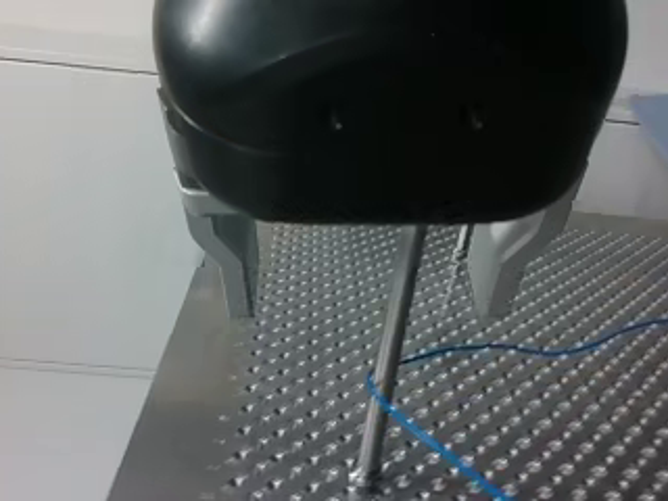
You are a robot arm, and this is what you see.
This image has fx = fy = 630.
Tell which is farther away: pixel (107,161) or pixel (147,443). pixel (107,161)
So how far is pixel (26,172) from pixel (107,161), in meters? roughly 0.16 meters
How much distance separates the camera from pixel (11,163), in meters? roughly 1.22 meters
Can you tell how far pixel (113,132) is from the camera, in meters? roughly 1.20 meters
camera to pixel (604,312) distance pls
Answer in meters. roughly 0.56 meters
